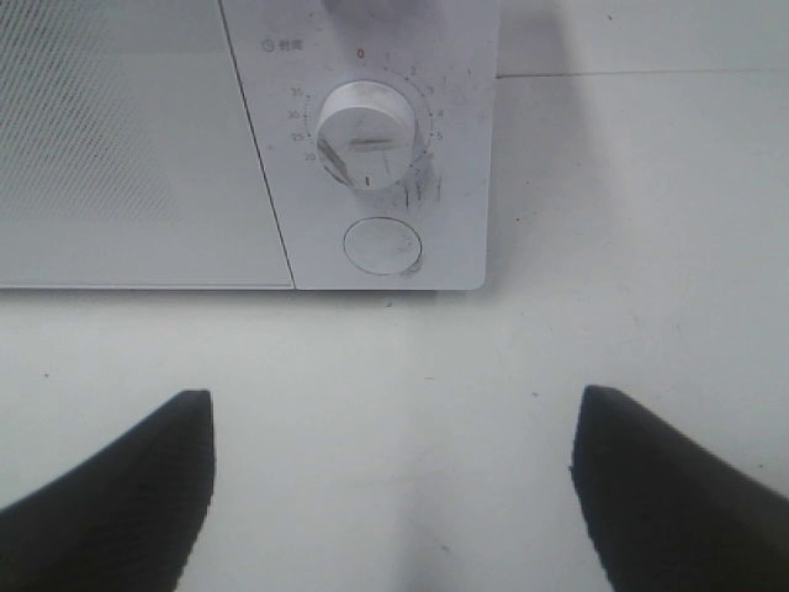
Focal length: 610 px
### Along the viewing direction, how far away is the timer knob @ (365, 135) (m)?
0.218 m

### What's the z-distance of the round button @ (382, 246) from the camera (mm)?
277 mm

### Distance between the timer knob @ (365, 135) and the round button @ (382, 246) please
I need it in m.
0.070 m

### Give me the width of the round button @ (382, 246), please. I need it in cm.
3.5 cm

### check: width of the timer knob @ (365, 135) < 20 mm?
no

